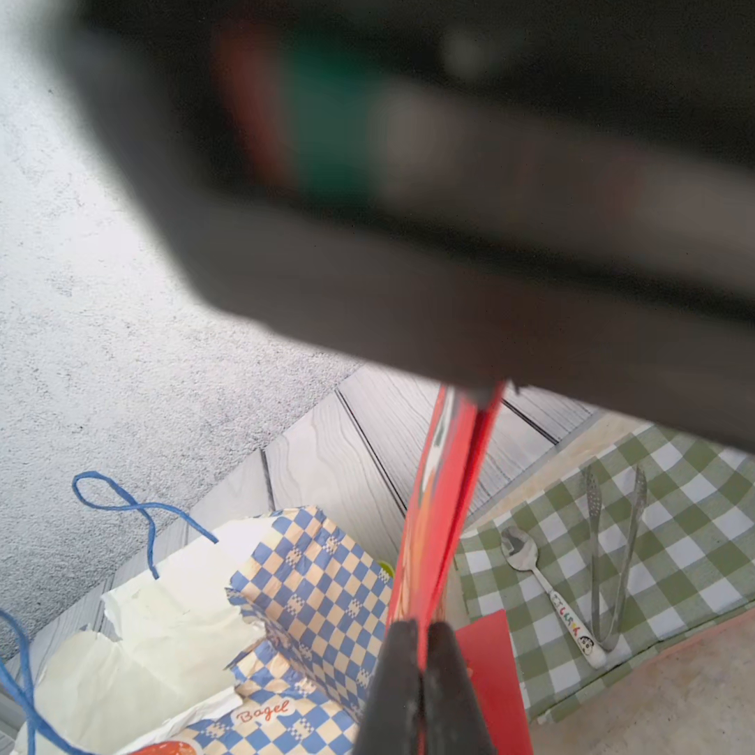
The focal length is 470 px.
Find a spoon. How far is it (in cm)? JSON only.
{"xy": [516, 543], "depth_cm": 49.1}
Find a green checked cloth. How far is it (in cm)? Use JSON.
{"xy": [716, 558], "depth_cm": 37.5}
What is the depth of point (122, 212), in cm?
50.8
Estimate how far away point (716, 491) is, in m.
0.410
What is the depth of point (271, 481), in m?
0.601
